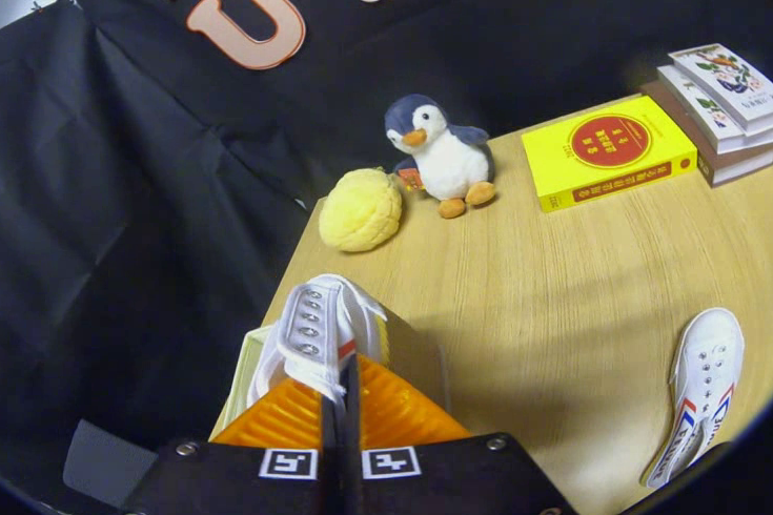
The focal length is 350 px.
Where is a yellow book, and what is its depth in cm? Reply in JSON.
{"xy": [609, 150], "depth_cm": 38.4}
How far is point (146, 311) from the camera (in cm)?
88.4
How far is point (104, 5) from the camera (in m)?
0.737
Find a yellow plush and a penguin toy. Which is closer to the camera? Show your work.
Yellow plush: pixel (362, 205), depth ≈ 58.9 cm
Penguin toy: pixel (446, 147), depth ≈ 52.1 cm
Comparison: 52.1 < 58.9
Closer: penguin toy
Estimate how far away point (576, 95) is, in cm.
56.0
